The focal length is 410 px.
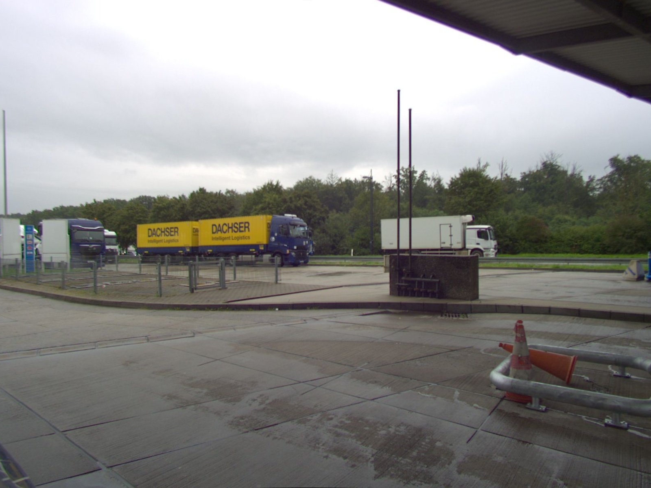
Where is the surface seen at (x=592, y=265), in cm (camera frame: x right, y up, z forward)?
(1500, -118, 2351)

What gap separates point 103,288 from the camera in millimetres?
13424

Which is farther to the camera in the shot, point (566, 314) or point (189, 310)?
point (189, 310)

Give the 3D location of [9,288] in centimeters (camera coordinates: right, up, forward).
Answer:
(-1222, -168, 1524)

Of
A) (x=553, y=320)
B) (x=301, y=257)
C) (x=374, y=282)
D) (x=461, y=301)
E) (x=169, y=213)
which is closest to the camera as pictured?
(x=553, y=320)

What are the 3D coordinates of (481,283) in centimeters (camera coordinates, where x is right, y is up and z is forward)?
(380, -94, 1009)

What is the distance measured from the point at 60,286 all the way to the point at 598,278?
21403mm

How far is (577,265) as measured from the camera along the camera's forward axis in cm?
2482

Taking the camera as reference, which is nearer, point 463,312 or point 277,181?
point 463,312

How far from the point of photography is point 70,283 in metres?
14.9

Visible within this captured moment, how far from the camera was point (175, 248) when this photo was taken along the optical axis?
121ft

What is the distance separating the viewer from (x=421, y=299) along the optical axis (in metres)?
10.1

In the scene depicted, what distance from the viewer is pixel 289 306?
9472 mm

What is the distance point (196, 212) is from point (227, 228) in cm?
2680

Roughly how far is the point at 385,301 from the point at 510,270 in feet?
55.8

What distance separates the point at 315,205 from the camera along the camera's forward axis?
54.1 meters

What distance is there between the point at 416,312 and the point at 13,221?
22080 mm

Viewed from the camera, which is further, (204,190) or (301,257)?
(204,190)

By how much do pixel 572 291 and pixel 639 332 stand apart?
22.4ft

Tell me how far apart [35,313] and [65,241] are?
14864 millimetres

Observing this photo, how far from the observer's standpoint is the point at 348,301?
9.72 m

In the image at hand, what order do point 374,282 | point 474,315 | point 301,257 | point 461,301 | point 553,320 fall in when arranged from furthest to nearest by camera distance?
point 301,257, point 374,282, point 461,301, point 474,315, point 553,320

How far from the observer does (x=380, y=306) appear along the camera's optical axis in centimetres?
950
